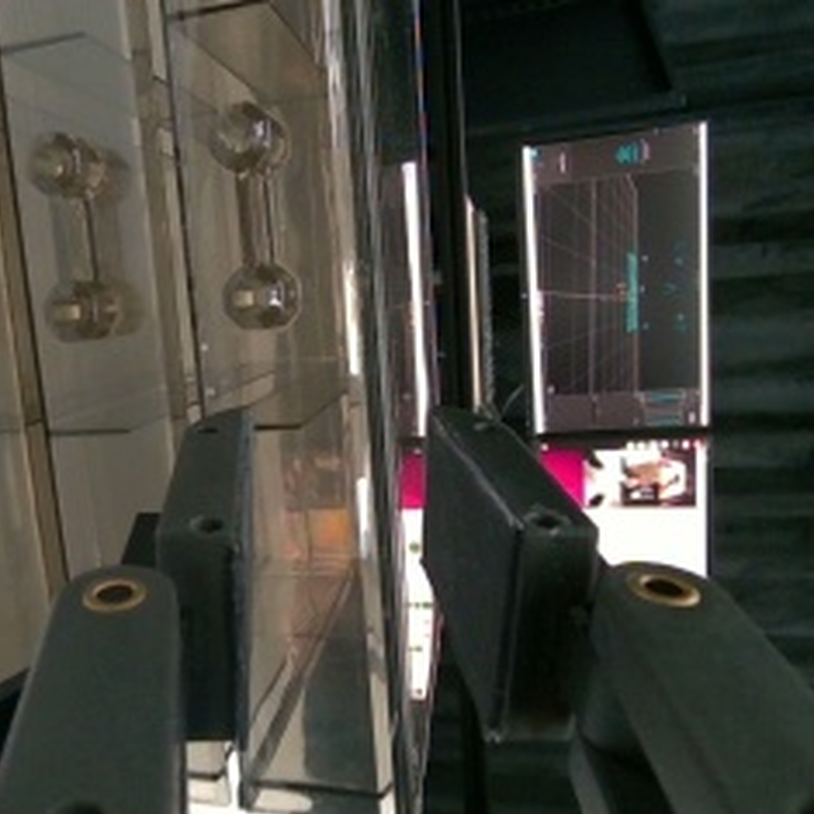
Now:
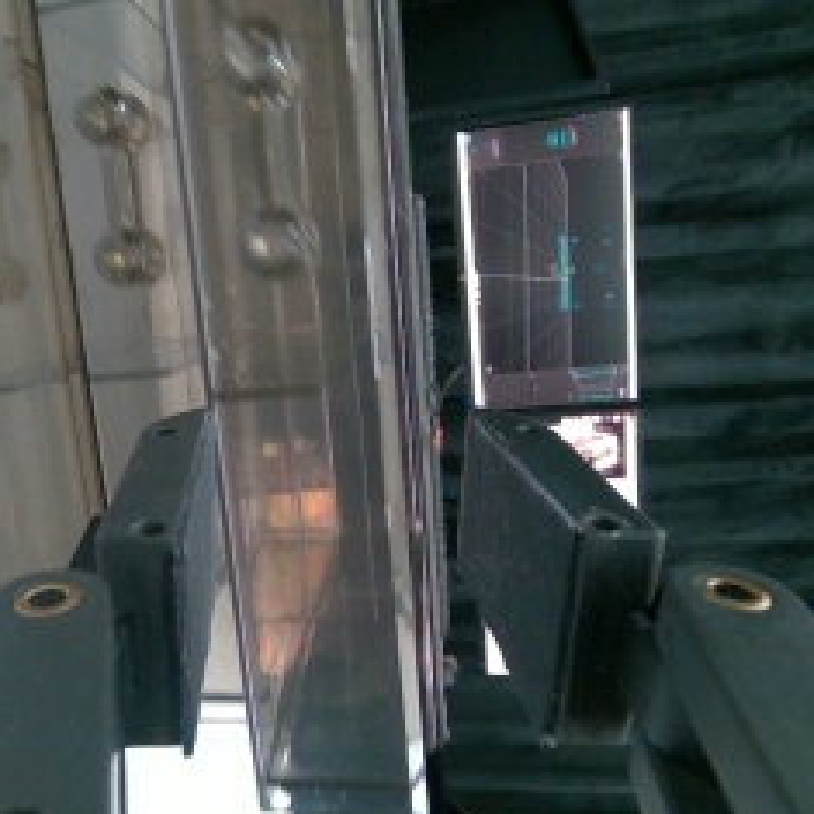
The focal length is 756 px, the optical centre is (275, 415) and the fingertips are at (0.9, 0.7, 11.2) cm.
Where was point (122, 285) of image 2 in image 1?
[72, 340]
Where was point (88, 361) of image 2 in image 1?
[47, 414]
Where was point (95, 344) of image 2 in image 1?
[52, 397]
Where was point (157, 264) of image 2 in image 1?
[115, 318]
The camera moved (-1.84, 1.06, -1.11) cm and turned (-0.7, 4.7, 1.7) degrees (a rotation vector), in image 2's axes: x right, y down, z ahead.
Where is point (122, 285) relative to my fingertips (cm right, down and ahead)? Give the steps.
Same point in image 1: (72, 340)
Lens distortion: small
Corrected for the turn = (72, 340) rotated by (0.7, -4.7, -1.7) degrees = (1, 336)
Parallax in x = 1 - 122 = -121 px
Pixels from centre = 1 - 275 = -274 px
Depth = (focal length * move right - pixels from centre * move ahead) / parallax = (756 * (-1.84) - (-274) * (-1.11)) / (-121) = (-1391.04 - 304.14) / (-121) = -1695.18 / (-121) = 14.0 cm
Right of the camera = (x - centre x) * depth / focal length = (122 - 275) * 14.0 / 756 = -2.8 cm
Down from the camera = (y - centre y) * depth / focal length = (285 - 415) * 14.0 / 756 = -2.4 cm
From the fingertips = (right, down, depth) - fingertips = (-2.8, -2.4, 14.0) - (0.9, 0.7, 11.2) = (-3.7, -3.1, 2.8) cm
Between the fingers? no
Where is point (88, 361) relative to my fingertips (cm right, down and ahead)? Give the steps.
Same point in image 1: (47, 414)
Lens distortion: small
Corrected for the turn = (47, 414) rotated by (0.7, -4.7, -1.7) degrees = (-23, 412)
Parallax in x = -23 - 88 = -111 px
Pixels from centre = -23 - 275 = -298 px
Depth = (focal length * move right - pixels from centre * move ahead) / parallax = (756 * (-1.84) - (-298) * (-1.11)) / (-111) = (-1391.04 - 330.78) / (-111) = -1721.82 / (-111) = 15.5 cm
Right of the camera = (x - centre x) * depth / focal length = (88 - 275) * 15.5 / 756 = -3.8 cm
Down from the camera = (y - centre y) * depth / focal length = (361 - 415) * 15.5 / 756 = -1.1 cm
From the fingertips = (right, down, depth) - fingertips = (-3.8, -1.1, 15.5) - (0.9, 0.7, 11.2) = (-4.7, -1.8, 4.3) cm
Between the fingers? no
